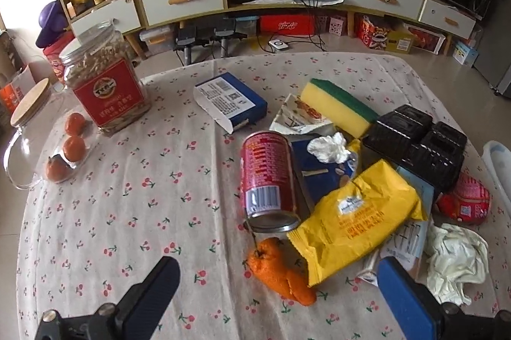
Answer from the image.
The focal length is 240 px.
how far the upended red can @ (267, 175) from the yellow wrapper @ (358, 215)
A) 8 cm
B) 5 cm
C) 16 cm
A) 8 cm
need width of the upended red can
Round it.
4 cm.
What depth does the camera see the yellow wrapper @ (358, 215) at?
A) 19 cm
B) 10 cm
A) 19 cm
